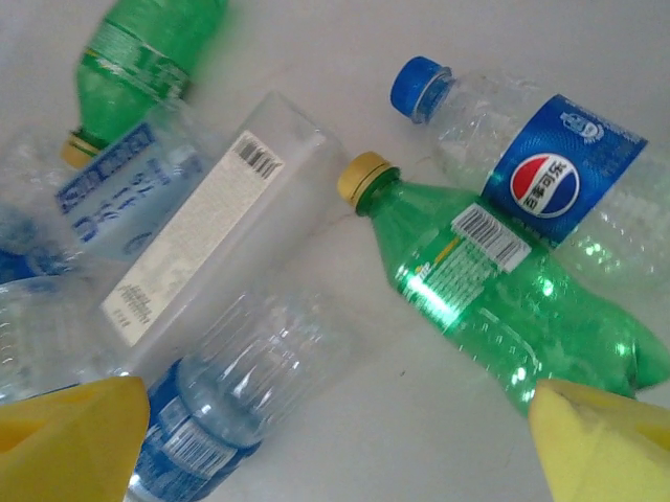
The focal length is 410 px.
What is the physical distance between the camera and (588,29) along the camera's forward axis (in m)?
0.226

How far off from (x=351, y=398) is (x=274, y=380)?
0.195ft

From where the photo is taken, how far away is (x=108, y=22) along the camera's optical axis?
0.255 meters

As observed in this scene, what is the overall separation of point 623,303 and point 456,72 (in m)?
0.156

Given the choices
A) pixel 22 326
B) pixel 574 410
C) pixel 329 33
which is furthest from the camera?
pixel 329 33

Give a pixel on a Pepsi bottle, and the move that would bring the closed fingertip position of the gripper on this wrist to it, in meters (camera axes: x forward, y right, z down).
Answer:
(555, 178), offset (0.072, 0.089, -0.063)

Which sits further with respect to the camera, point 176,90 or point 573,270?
point 176,90

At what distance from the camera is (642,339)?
15.6 centimetres

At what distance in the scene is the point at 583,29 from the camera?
0.745 feet

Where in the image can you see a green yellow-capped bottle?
(492,298)

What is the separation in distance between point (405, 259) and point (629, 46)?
0.174 meters

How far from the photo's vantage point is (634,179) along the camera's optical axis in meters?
0.156

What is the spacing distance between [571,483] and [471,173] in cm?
13.7

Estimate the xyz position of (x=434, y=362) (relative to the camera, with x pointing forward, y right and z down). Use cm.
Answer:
(22.1, 5.5, 6.0)

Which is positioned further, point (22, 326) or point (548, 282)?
point (22, 326)

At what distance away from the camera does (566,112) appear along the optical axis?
169mm

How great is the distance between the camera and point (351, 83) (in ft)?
0.869

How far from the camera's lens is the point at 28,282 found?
9.89 inches

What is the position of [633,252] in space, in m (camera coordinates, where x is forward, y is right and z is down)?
(0.162, 0.120, 0.001)
